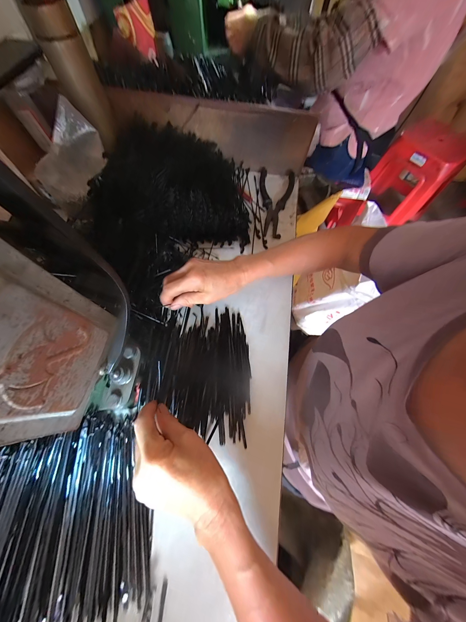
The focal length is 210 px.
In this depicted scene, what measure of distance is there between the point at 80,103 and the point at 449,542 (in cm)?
70.3

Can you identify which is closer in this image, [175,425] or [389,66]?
[175,425]

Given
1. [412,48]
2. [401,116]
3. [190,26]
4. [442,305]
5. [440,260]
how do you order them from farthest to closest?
[401,116] → [190,26] → [412,48] → [440,260] → [442,305]

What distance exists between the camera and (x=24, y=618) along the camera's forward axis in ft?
0.662

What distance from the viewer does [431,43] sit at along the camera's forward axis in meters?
0.464

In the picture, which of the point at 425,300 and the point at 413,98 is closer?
the point at 425,300

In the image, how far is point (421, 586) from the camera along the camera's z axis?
146 millimetres

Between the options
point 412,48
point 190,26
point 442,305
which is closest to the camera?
point 442,305

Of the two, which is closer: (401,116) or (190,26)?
(190,26)

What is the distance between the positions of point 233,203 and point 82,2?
2.061 ft

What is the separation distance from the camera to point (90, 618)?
0.215m

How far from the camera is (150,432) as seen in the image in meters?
0.192

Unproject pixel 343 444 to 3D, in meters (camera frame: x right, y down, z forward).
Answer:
(0.112, 0.134, 0.210)

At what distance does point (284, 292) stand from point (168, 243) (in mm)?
223

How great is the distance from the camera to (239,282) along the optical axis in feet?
0.931

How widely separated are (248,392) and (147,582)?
222 millimetres

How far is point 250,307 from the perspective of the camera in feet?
1.157

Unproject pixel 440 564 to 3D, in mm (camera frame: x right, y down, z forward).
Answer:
(138, 168, 139)

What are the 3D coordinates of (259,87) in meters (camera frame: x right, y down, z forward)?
(0.080, -0.669, 0.600)

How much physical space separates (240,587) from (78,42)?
27.08 inches

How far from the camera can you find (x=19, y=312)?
3.94 inches

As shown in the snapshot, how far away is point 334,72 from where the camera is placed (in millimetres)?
461

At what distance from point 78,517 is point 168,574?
4.71 inches
